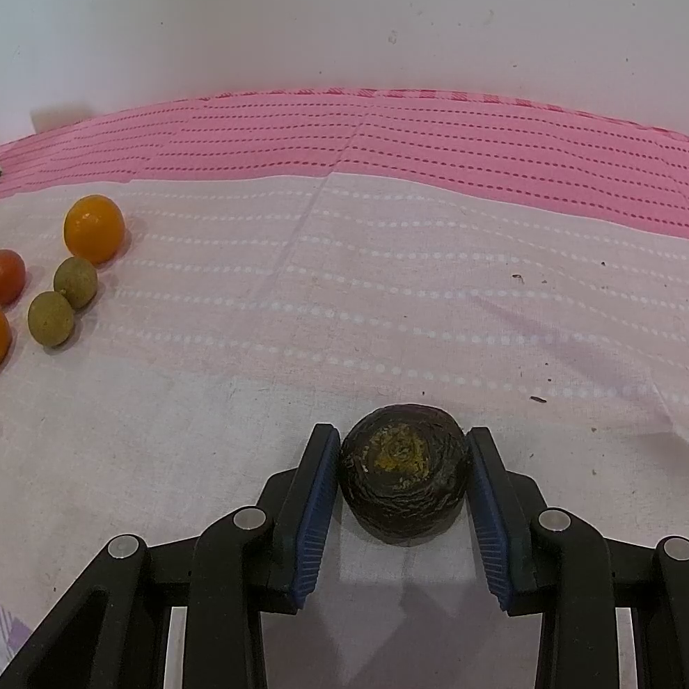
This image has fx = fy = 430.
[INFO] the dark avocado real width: 0.034m
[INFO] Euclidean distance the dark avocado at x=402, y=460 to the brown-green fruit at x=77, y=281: 0.162m
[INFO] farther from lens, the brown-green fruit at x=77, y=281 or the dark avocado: the brown-green fruit
